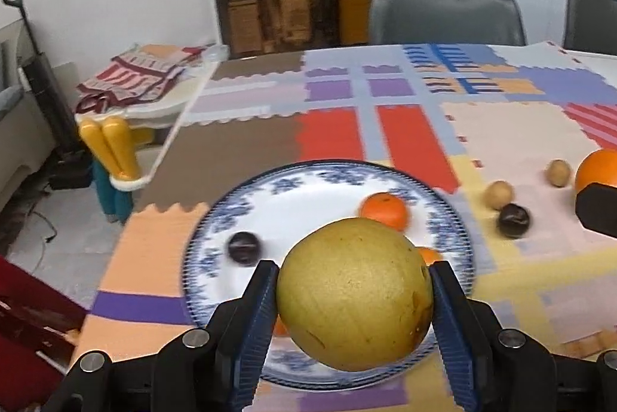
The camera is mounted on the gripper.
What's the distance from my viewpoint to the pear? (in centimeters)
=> 9.3
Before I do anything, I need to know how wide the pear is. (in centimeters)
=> 4.5
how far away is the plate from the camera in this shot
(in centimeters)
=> 29.1
